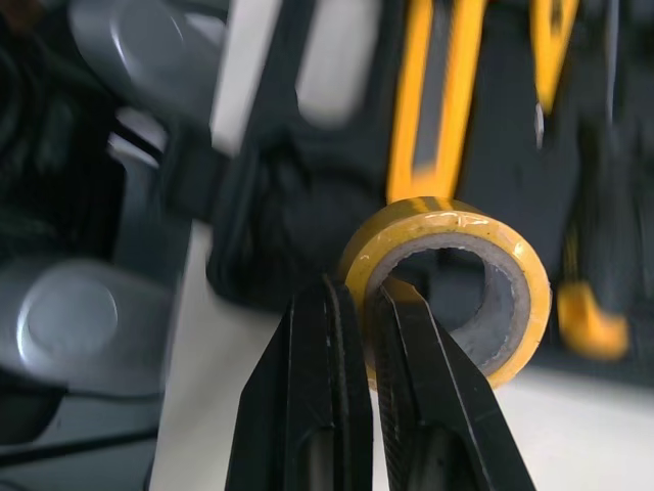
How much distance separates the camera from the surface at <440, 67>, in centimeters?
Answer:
Around 15.8 cm
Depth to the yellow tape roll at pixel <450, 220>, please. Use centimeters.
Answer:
Around 8.2 cm
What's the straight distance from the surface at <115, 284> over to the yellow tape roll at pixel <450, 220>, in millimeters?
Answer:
Around 284 mm
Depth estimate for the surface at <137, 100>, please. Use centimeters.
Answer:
Around 34.3 cm
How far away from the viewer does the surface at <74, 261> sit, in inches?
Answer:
Around 11.4 in
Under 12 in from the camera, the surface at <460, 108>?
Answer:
Yes
